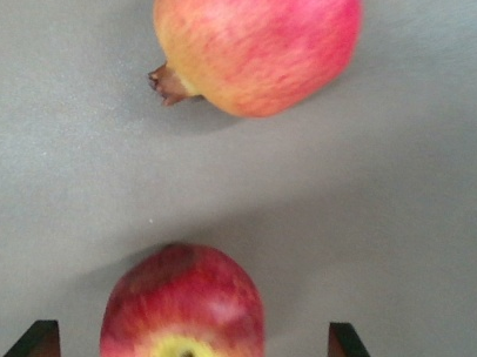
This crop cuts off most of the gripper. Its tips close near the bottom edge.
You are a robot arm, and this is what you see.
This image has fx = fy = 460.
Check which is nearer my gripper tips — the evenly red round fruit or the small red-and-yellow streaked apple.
small red-and-yellow streaked apple

